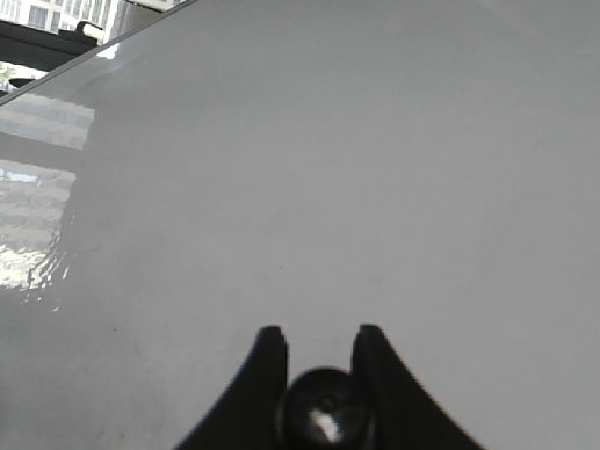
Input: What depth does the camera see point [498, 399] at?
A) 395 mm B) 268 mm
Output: B
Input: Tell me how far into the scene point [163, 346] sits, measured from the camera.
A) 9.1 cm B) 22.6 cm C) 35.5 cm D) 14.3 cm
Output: C
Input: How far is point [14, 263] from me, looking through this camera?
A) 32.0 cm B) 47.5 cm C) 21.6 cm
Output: B
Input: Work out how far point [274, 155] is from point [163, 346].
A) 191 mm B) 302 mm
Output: A
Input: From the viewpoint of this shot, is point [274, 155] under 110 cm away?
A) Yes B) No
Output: A
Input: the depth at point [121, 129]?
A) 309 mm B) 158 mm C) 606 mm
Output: C
